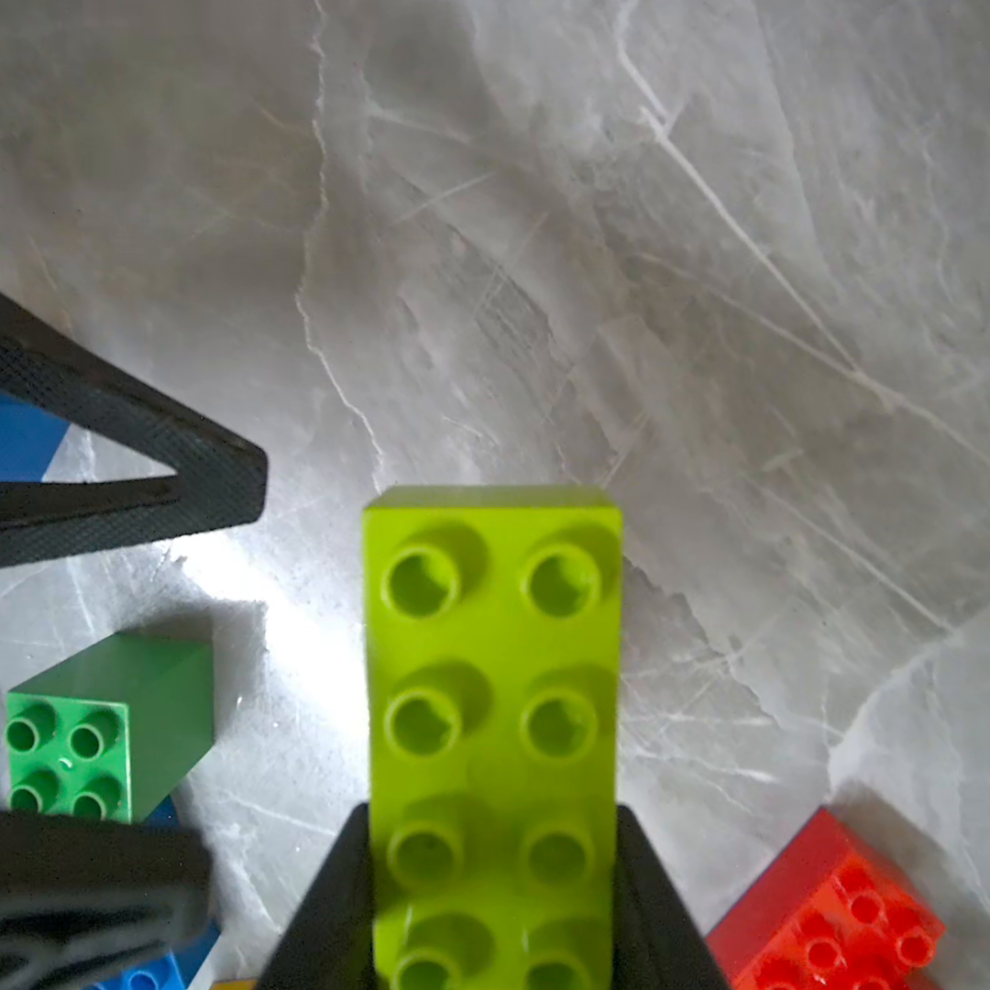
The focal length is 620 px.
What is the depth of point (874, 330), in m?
0.16
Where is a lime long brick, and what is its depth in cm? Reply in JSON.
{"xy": [492, 565], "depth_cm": 7.5}
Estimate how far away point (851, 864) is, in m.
0.16
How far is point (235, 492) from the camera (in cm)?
11.5
